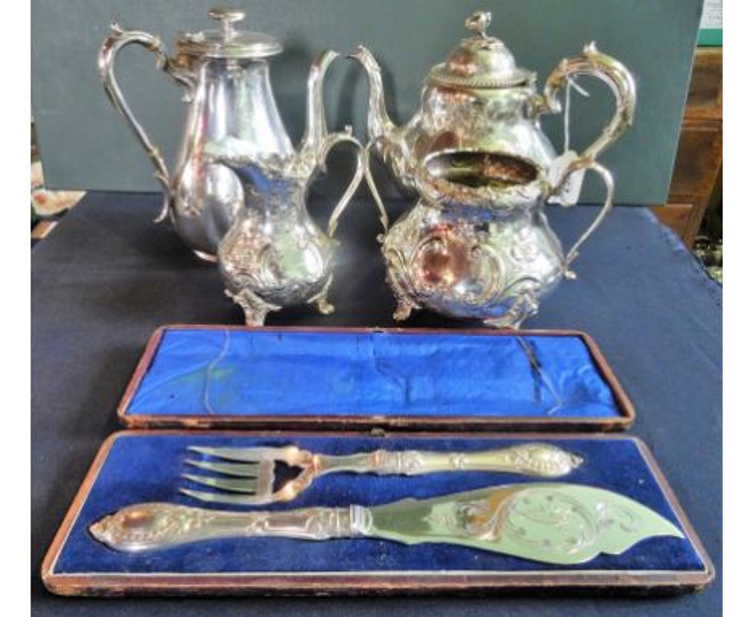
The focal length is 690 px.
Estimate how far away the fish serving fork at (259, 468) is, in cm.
52.3
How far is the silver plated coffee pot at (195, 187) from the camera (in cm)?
74.1
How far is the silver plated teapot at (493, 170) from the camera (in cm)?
67.3
